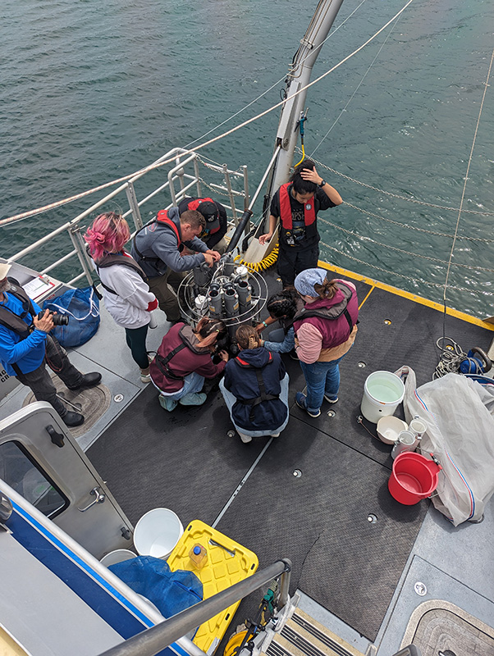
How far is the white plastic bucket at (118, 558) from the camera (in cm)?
255.1
